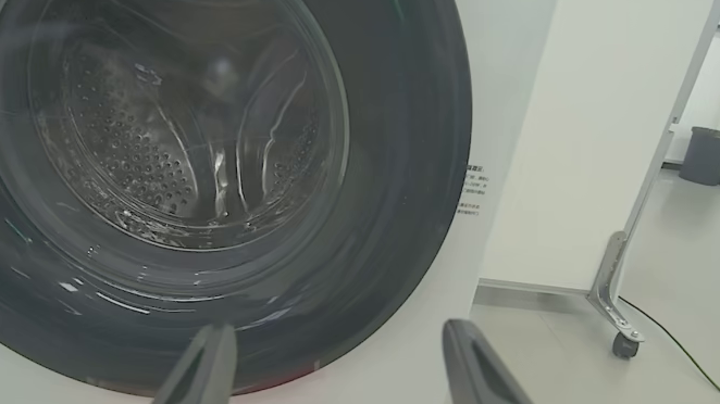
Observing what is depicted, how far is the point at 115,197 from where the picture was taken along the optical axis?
0.445 m

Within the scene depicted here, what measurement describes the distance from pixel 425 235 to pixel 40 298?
307 mm

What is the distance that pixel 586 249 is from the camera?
114.5 cm

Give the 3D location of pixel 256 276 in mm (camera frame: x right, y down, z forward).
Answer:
(-86, 62, 435)

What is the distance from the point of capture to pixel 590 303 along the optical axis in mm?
1214

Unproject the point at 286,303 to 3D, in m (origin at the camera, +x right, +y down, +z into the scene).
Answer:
(-0.060, 0.083, 0.426)

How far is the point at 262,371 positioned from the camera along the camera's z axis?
428 mm

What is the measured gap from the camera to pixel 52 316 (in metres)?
0.404

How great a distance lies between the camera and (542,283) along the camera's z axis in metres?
1.169

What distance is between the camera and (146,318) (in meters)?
0.423

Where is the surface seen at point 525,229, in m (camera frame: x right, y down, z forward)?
(0.343, 0.060, 1.127)

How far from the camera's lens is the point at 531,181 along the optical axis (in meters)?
1.093

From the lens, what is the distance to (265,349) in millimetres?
425
